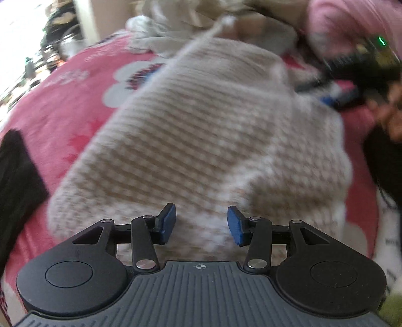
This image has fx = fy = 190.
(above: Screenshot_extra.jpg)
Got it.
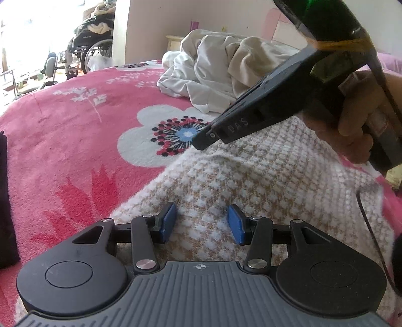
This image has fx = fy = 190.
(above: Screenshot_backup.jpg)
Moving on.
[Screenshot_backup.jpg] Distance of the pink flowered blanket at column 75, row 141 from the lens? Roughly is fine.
10 inches
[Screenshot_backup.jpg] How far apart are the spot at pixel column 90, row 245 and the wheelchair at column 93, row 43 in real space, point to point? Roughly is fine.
78 inches
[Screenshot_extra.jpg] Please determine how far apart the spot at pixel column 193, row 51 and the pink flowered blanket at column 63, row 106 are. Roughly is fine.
12 inches
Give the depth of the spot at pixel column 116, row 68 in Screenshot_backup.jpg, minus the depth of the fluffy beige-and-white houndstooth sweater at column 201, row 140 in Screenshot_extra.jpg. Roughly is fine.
13 inches
